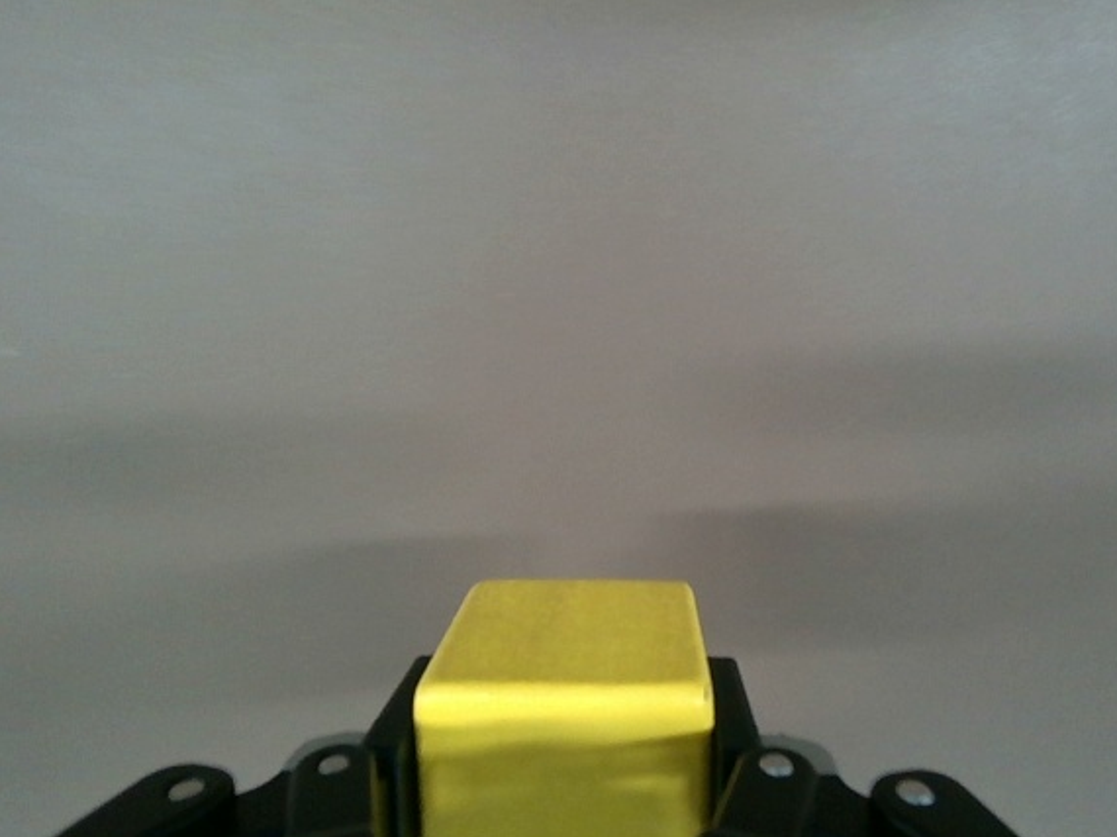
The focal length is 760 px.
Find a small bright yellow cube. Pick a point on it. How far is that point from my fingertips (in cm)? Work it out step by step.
Where the fingertips would meet: at (580, 700), depth ≈ 16.4 cm
Small bright yellow cube: at (567, 690), depth ≈ 13.0 cm
Forward = object depth − fingertip depth = 13.0 − 16.4 = -3.4 cm
Right of the fingertips ≈ 0.0 cm
Down from the fingertips ≈ -1.4 cm
Straight-line distance = √(forward² + right² + down²) = √((-3.4)² + 0.0² + (-1.4)²) = 3.7 cm
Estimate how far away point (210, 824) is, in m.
0.11
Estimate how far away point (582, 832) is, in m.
0.13
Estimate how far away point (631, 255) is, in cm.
24.7
